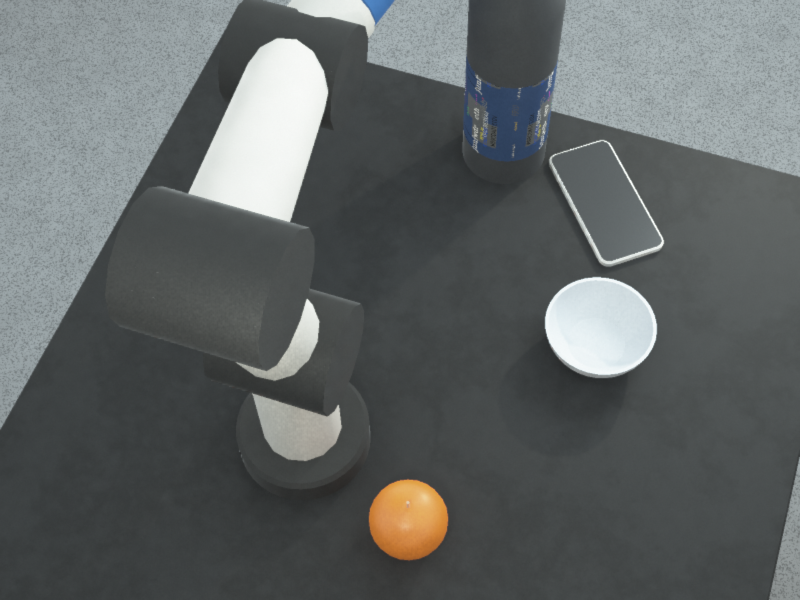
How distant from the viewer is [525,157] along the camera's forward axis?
1274mm

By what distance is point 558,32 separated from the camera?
1.139 m

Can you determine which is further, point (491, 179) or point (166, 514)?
point (491, 179)

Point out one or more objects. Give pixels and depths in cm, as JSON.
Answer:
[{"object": "phone", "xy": [605, 203], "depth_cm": 128.3}]

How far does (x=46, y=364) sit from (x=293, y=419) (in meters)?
0.308

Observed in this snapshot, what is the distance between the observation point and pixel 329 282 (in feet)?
4.105

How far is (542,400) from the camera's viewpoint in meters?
1.182

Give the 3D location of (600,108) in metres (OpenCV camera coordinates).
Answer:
(0.384, -0.367, 2.385)

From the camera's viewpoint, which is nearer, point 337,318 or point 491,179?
point 337,318

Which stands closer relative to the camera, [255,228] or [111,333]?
[255,228]

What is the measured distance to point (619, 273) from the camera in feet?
4.102

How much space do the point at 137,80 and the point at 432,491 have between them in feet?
5.178

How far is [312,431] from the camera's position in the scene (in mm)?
1071

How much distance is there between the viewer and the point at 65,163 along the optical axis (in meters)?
2.342

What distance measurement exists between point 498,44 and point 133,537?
553 millimetres

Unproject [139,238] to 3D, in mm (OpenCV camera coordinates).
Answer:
(-156, -37, 748)

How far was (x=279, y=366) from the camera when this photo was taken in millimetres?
913

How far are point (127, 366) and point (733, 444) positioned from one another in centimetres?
58.0
